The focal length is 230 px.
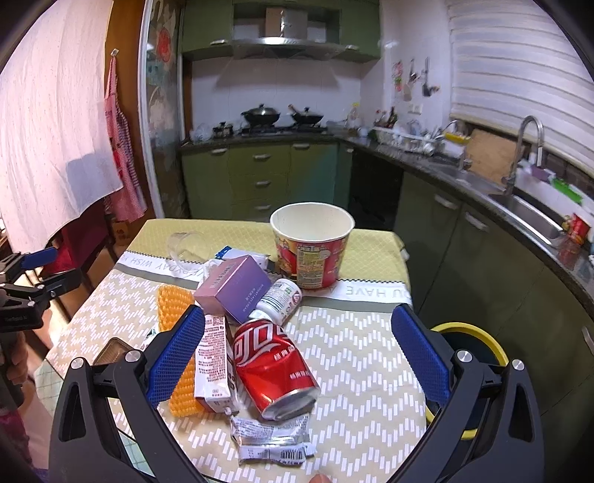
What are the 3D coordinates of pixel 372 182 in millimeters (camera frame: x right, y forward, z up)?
(483, 1329, 392)

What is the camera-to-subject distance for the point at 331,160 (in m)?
1.791

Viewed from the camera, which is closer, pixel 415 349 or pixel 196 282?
pixel 415 349

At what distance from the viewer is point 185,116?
1.623 metres

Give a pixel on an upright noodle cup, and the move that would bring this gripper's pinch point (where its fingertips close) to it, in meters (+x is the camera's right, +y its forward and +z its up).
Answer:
(312, 249), offset (0.024, 0.188, 0.031)

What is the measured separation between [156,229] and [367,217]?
1271mm

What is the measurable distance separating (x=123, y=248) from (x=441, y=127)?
2794mm

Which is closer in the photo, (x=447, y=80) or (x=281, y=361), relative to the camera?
(x=281, y=361)

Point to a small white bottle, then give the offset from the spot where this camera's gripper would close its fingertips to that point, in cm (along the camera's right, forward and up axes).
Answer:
(280, 299), offset (-1.9, 17.1, -3.6)

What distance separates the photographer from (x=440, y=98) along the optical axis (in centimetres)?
112.8

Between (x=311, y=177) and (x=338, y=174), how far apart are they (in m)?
0.232

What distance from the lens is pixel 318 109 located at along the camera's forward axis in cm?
201.3

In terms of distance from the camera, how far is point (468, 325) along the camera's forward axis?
0.332 m

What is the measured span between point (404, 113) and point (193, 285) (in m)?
1.993

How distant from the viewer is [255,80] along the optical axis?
1736mm

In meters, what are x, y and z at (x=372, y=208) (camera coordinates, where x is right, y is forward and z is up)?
(0.493, 1.385, 0.231)

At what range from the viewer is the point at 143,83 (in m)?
0.760

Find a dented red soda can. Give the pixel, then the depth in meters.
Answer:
[275,368], 0.198 meters

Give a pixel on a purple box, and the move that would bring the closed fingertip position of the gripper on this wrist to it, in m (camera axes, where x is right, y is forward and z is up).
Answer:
(238, 290), offset (-0.071, 0.144, -0.019)

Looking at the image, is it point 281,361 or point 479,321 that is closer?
point 281,361

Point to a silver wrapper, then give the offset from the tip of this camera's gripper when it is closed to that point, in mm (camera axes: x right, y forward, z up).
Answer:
(271, 438), offset (-23, 28, -146)

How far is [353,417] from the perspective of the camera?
0.196 meters

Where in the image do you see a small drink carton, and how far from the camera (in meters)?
(215, 368), 0.202 meters
